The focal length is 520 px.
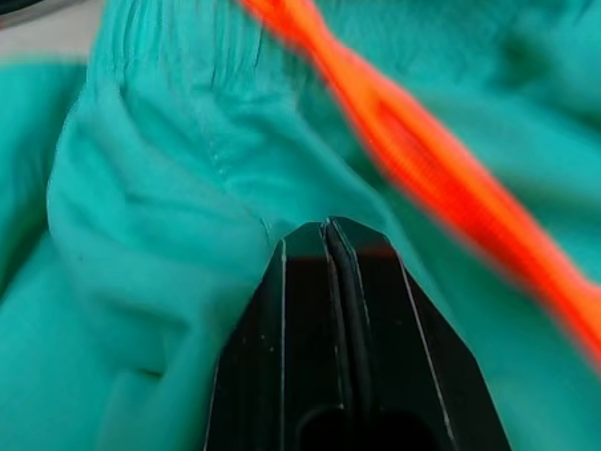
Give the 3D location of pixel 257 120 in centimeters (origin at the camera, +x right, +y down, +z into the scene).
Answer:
(-0.9, -2.3, 11.1)

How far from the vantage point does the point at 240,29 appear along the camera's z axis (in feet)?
0.388

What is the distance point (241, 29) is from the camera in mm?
118

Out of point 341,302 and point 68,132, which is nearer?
point 341,302

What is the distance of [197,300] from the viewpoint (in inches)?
3.20

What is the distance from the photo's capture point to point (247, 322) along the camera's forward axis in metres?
0.067

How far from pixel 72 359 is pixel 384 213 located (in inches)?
2.26

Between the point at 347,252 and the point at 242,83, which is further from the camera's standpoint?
the point at 242,83

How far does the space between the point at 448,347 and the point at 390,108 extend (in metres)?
0.056

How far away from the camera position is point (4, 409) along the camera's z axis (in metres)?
0.081

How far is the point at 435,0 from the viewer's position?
0.397ft

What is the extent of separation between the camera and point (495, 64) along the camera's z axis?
0.111 m

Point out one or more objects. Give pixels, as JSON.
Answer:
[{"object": "drawstring", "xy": [402, 132]}]

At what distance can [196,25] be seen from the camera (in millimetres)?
119

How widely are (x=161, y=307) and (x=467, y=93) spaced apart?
0.073 meters

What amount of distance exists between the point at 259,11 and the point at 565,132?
71 millimetres

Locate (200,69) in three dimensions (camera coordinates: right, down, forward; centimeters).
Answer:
(-2.3, -3.6, 11.7)
